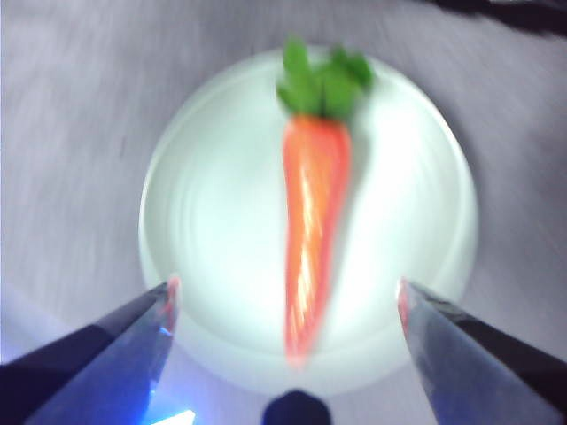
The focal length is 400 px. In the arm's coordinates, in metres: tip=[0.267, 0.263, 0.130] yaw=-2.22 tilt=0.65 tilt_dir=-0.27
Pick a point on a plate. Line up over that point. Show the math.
Plate: at (213, 212)
Where the gripper would land: (341, 296)
Offset right in the image ≈ -0.088 m
Offset up in the image ≈ 0.056 m
Image right, in the arm's axes = (cos(yaw), sin(yaw)) = (cos(-2.22), sin(-2.22)) = (-0.605, -0.797)
Image up, in the arm's axes = (-sin(yaw), cos(yaw)) = (0.797, -0.605)
Move = offset right × image right + offset up × image up = -0.088 × (-0.605, -0.797) + 0.056 × (0.797, -0.605) = (0.098, 0.036) m
New position = tip + move = (0.267, 0.263) + (0.098, 0.036) = (0.365, 0.299) m
Distance to move = √(0.098² + 0.036²) = 0.104 m
Lined up before moving (within 0.02 m)? 0.104 ≥ 0.02, so no
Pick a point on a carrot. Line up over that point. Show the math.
Carrot: at (314, 196)
Where the gripper would land: (341, 296)
Offset right in the image ≈ -0.008 m
Offset up in the image ≈ 0.054 m
Image right, in the arm's axes = (cos(yaw), sin(yaw)) = (cos(-2.22), sin(-2.22)) = (-0.605, -0.797)
Image up, in the arm's axes = (-sin(yaw), cos(yaw)) = (0.797, -0.605)
Move = offset right × image right + offset up × image up = -0.008 × (-0.605, -0.797) + 0.054 × (0.797, -0.605) = (0.048, -0.026) m
New position = tip + move = (0.267, 0.263) + (0.048, -0.026) = (0.315, 0.237) m
Distance to move = √(0.048² + (-0.026)²) = 0.055 m
Lined up before moving (within 0.02 m)? 0.055 ≥ 0.02, so no
